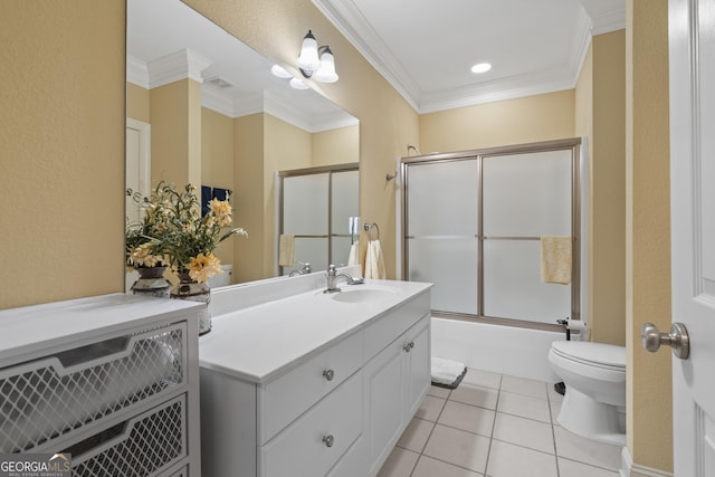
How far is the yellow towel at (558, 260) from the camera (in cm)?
256.6
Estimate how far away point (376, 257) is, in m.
2.456
